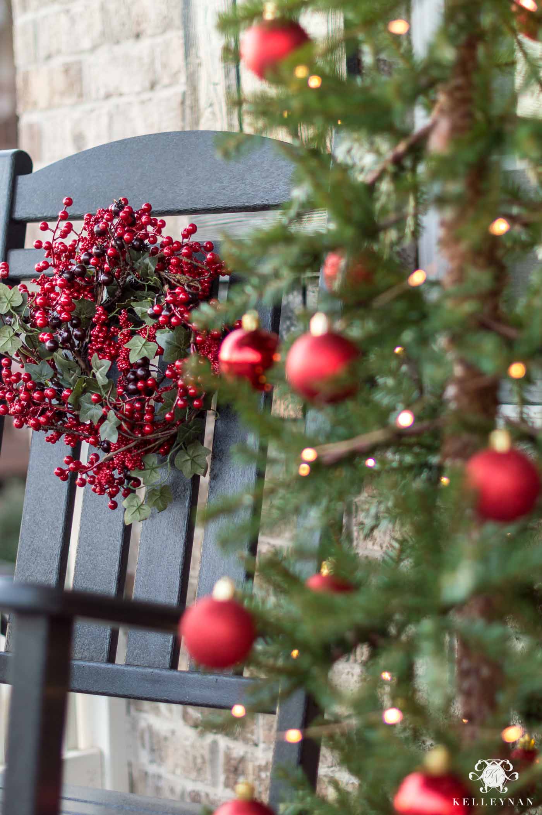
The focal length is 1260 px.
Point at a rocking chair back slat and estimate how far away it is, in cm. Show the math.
Pixel: (99, 572)
Edge pixels: (95, 660), (103, 495)
Size in the image = √((103 − 95)² + (660 − 495)²) = 165 px
Actual size ≈ 24.6 cm
Distance = focal length × actual size / size in the image = 1260 × 24.6 / 165 = 187.9 cm
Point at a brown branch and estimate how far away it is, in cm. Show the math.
Pixel: (372, 440)
Edge pixels: (318, 456), (442, 422)
Size in the image = √((442 − 318)² + (456 − 422)²) = 129 px
Actual size ≈ 13.5 cm
Distance = focal length × actual size / size in the image = 1260 × 13.5 / 129 = 131.9 cm
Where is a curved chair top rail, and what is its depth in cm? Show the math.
Pixel: (158, 177)
Edge pixels: (16, 187), (290, 170)
Size in the image = √((290 − 16)² + (187 − 170)²) = 275 px
Actual size ≈ 40.7 cm
Distance = focal length × actual size / size in the image = 1260 × 40.7 / 275 = 186.5 cm
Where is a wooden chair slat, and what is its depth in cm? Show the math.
Pixel: (231, 486)
Edge pixels: (210, 593), (261, 307)
Size in the image = √((261 − 210)² + (593 − 307)²) = 291 px
Actual size ≈ 41.4 cm
Distance = focal length × actual size / size in the image = 1260 × 41.4 / 291 = 179.3 cm
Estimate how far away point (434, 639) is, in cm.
117.8
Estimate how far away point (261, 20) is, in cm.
134.5
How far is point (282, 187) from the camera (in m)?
1.77
